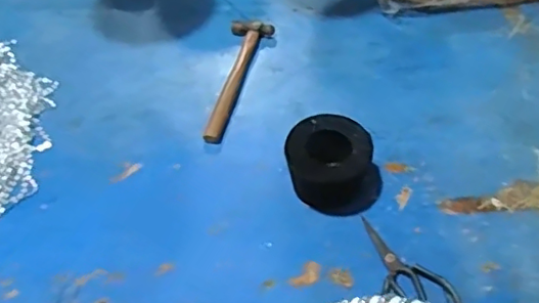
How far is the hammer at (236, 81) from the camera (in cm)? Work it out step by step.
Opposite edges: (250, 20), (217, 144)
Actual size across the line of sight: about 20.6 cm
Size in the image = sqrt((250 - 217)^2 + (144 - 20)^2) = 128 px
Focal length: about 600 px
Distance = focal length * actual size / size in the image = 600 * 20.6 / 128 = 96.6 cm
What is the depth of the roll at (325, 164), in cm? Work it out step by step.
Opposite edges: (331, 113), (331, 214)
Actual size across the line of sight: about 13.7 cm
Size in the image = 214 - 113 = 101 px
Distance = focal length * actual size / size in the image = 600 * 13.7 / 101 = 81.4 cm
